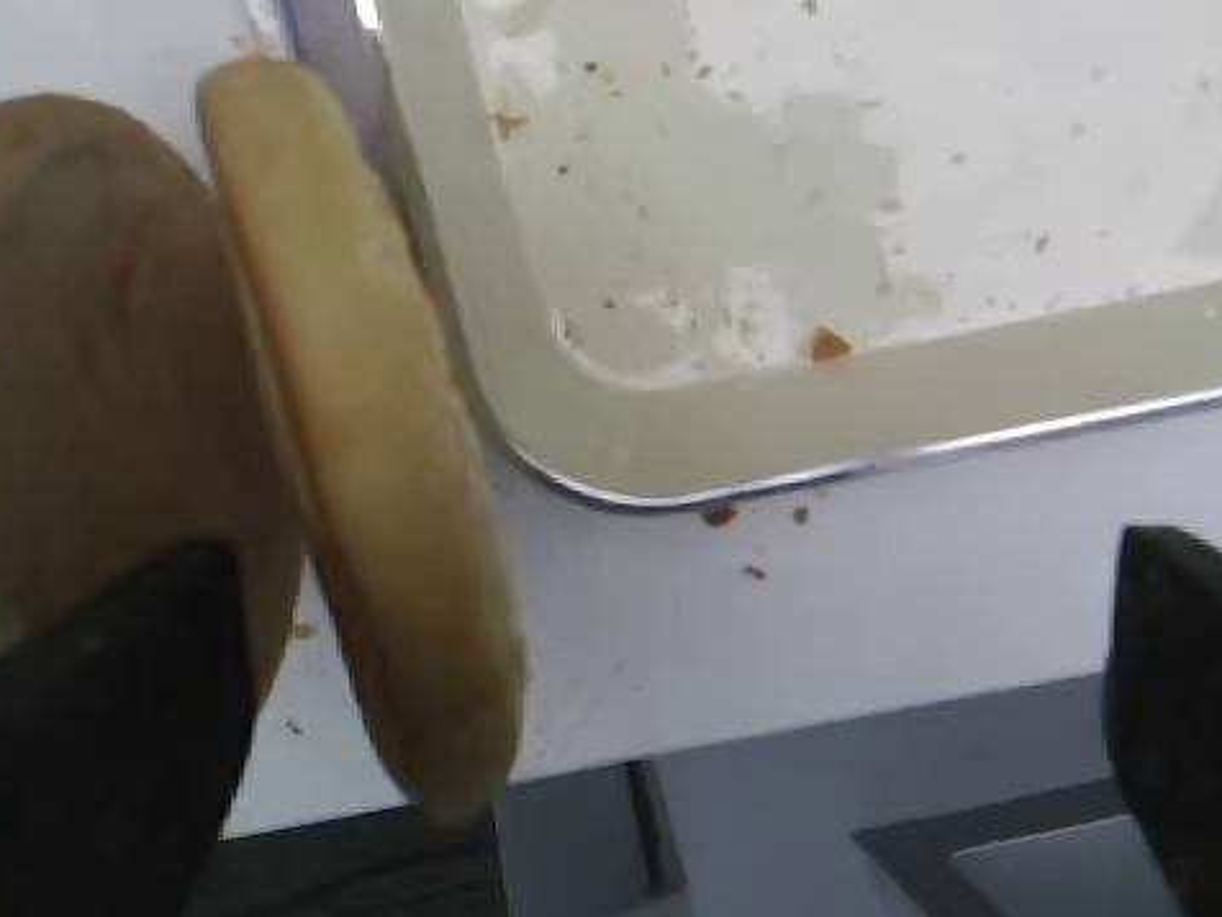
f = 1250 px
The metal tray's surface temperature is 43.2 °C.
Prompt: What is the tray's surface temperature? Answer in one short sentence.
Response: The tray's surface temperature is 43.2 °C.

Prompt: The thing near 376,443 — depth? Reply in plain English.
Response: It's 11.2 centimeters away.

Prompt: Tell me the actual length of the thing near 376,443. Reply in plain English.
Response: Approximately 7.9 centimeters.

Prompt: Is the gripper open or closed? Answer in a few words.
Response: The gripper is open.

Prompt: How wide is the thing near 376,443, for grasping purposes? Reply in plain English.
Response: Approximately 1.7 centimeters.

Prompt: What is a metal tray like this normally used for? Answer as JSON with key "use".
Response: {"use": "holding or serving food"}

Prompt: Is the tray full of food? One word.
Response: No

